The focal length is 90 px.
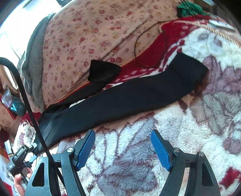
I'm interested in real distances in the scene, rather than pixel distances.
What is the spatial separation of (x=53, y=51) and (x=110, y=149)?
0.574m

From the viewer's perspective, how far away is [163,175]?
0.082 meters

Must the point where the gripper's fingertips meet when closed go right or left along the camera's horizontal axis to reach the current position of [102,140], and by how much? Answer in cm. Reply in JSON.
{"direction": "left", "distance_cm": 3.4}

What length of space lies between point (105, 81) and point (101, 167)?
24.3cm

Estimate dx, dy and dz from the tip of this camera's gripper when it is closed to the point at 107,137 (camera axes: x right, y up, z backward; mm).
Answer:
(-24, -16, -24)

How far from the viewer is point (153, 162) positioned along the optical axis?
3.87 inches

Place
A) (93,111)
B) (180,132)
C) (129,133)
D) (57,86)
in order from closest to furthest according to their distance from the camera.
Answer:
(180,132)
(129,133)
(93,111)
(57,86)

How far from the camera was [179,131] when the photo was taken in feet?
0.367

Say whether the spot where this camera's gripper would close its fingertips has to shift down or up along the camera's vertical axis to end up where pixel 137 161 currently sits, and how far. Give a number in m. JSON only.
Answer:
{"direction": "down", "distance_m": 0.036}

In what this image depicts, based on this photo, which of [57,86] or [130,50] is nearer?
[130,50]

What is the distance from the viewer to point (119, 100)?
187 mm

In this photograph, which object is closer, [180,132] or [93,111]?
[180,132]

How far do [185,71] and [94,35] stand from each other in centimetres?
39.9

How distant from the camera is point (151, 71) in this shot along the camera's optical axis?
237 mm

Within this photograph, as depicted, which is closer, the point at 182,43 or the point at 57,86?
the point at 182,43

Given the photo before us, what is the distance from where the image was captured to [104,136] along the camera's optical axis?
0.156 meters

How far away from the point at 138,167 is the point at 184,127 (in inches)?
3.41

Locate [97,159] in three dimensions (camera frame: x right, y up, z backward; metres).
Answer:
(-0.038, -0.085, -0.130)

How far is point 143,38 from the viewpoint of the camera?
0.276m

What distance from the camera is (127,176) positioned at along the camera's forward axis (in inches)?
3.91

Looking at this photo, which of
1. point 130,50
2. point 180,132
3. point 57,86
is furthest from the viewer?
point 57,86

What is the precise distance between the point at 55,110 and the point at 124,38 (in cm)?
41.2

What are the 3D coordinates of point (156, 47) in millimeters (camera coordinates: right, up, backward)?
(116, 196, -245)

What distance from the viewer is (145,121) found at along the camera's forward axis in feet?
0.470

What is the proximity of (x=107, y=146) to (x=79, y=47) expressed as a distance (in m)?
0.436

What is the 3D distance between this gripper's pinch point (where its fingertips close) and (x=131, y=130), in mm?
21

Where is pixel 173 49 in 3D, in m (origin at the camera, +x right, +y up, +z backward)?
(0.141, 0.154, -0.186)
